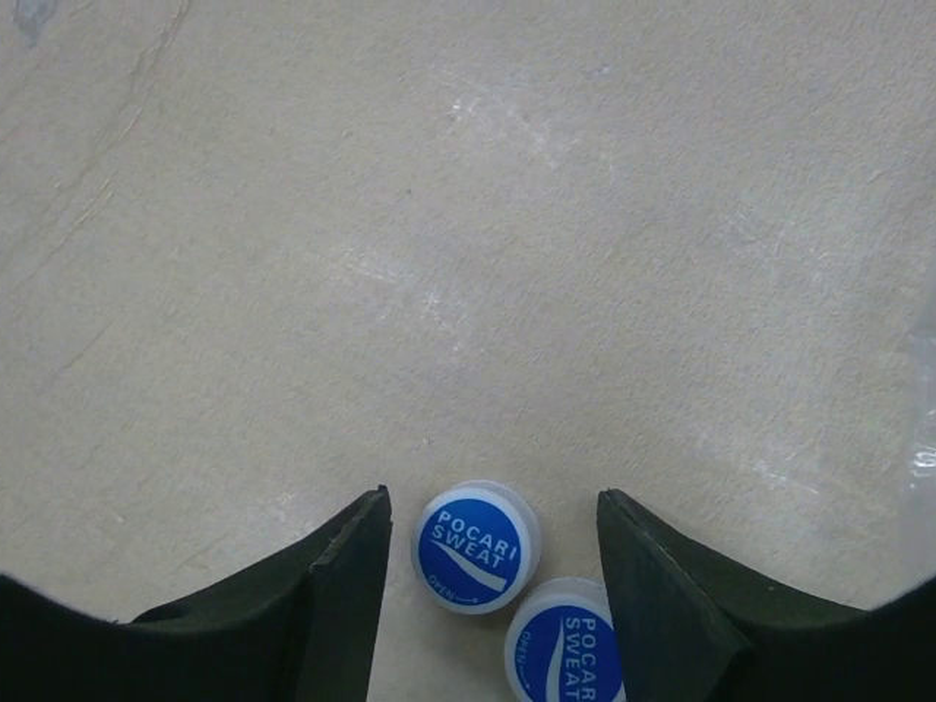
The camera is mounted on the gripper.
How wide does the hand have to open to take the cap at (477, 533)? Give it in cm.
3.0
